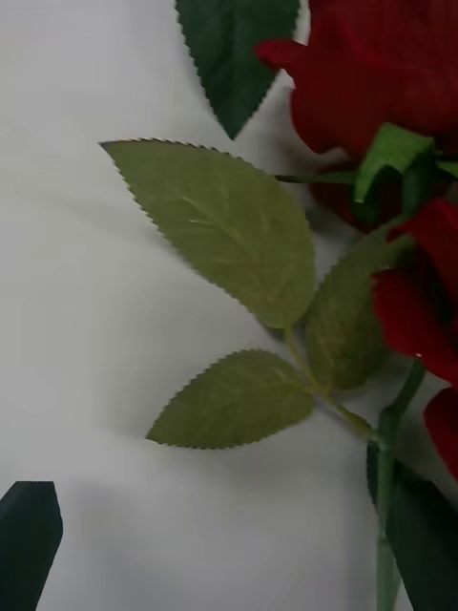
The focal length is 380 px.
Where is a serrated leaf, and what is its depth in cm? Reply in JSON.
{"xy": [242, 230], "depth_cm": 11.2}
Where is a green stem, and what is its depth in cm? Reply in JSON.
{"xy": [388, 423], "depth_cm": 12.3}
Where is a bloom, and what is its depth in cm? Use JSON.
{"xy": [352, 71], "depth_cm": 8.2}
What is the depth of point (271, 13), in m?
0.126
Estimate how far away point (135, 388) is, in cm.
13.4
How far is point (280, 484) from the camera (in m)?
0.134
